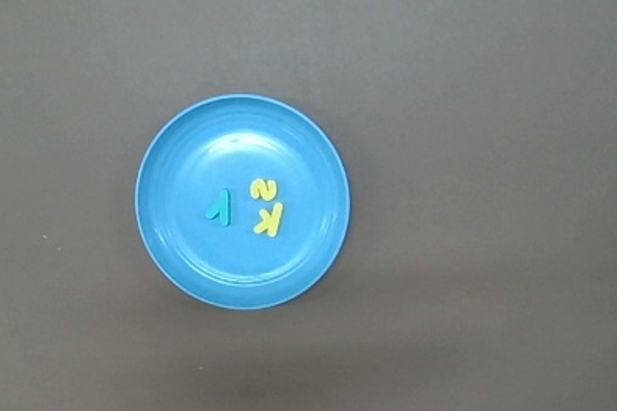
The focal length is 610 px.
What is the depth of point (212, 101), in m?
0.539
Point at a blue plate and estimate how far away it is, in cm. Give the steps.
Location: (244, 193)
Endpoints: (135, 201), (349, 201)
Apparent size = 349 − 135 = 214 px
Real size ≈ 19.7 cm
Depth = focal length × real size / apparent size = 610 × 19.7 / 214 = 56.2 cm
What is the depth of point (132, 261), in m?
0.602
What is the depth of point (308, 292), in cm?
60.2
